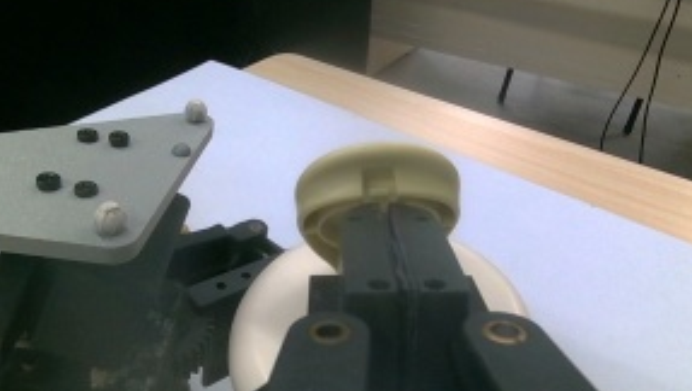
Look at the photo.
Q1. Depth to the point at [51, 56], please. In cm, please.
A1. 71.9 cm

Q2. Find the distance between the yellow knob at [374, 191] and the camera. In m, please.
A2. 0.106 m

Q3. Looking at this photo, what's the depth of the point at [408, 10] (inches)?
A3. 62.2 in

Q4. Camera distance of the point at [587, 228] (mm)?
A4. 323 mm

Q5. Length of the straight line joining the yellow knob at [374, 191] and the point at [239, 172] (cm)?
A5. 28.9 cm

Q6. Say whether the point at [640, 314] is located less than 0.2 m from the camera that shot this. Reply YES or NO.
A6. NO

